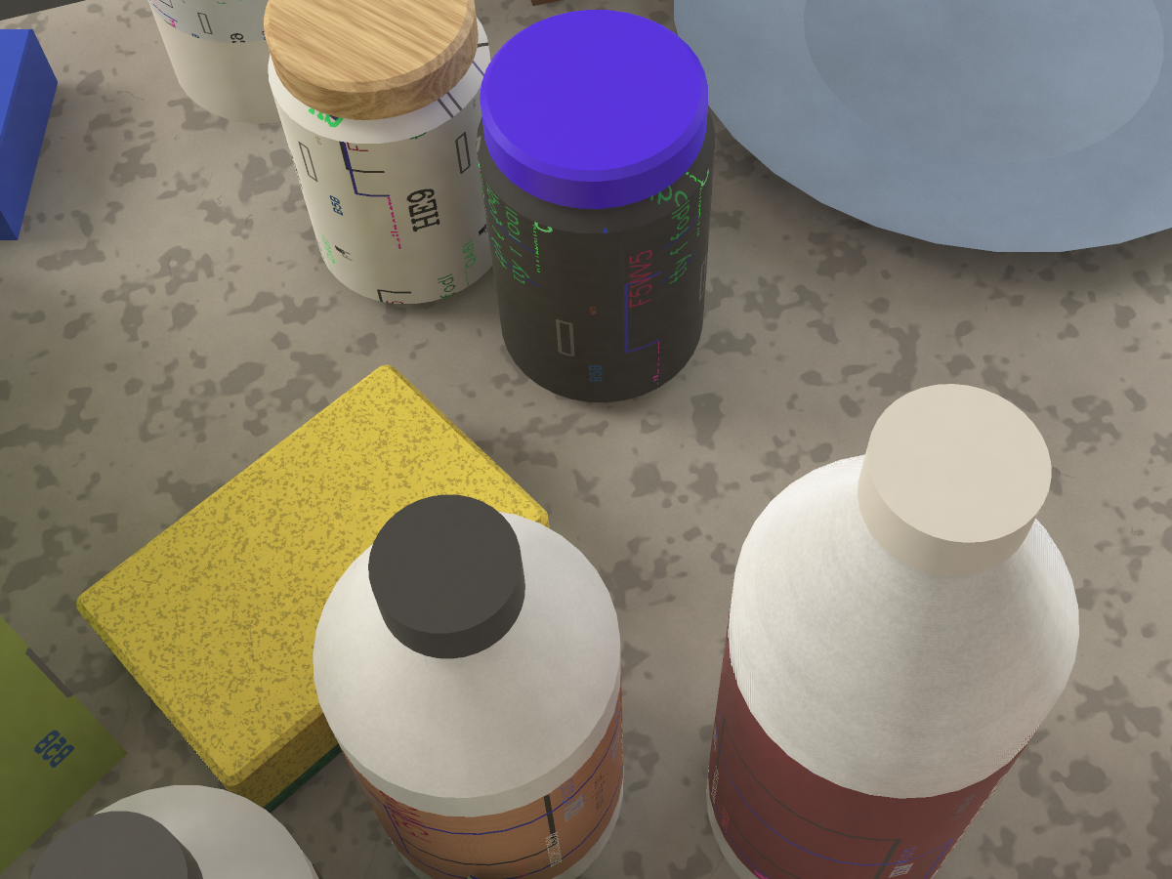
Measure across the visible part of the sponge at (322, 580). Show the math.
Actual size: about 11.2 cm
Opposite edges: (164, 713), (480, 449)
Size in the image = sqrt((480 - 164)^2 + (713 - 449)^2) = 412 px
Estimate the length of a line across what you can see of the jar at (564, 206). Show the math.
Actual size: about 6.2 cm
Opposite edges: (484, 206), (710, 206)
Size in the image = 710 - 484 = 226 px
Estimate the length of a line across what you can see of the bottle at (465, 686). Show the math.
Actual size: about 6.6 cm
Opposite edges: (315, 686), (621, 686)
Size in the image = 621 - 315 = 306 px
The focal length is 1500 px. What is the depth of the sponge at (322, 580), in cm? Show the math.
Depth = focal length * actual size / size in the image = 1500 * 11.2 / 412 = 40.8 cm
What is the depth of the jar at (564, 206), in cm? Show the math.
Depth = focal length * actual size / size in the image = 1500 * 6.2 / 226 = 41.2 cm
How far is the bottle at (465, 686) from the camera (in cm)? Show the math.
Depth = focal length * actual size / size in the image = 1500 * 6.6 / 306 = 32.4 cm
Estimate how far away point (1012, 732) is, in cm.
28.1
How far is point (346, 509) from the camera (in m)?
0.422
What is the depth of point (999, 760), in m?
0.290
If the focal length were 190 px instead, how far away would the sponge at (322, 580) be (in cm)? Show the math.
Depth = focal length * actual size / size in the image = 190 * 11.2 / 412 = 5.2 cm
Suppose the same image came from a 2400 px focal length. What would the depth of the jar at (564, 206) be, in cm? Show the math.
Depth = focal length * actual size / size in the image = 2400 * 6.2 / 226 = 65.8 cm
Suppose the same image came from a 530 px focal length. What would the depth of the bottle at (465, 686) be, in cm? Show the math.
Depth = focal length * actual size / size in the image = 530 * 6.6 / 306 = 11.4 cm
